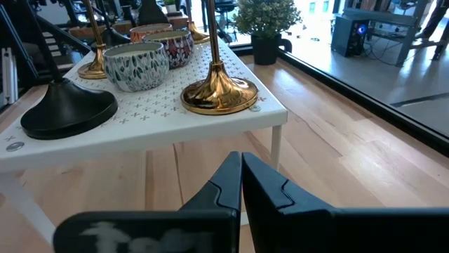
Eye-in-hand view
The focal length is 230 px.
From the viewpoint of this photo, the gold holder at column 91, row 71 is 25.9 cm away.
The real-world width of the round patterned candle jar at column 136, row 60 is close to 5.7 cm.
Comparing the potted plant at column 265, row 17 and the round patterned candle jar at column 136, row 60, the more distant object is the potted plant.
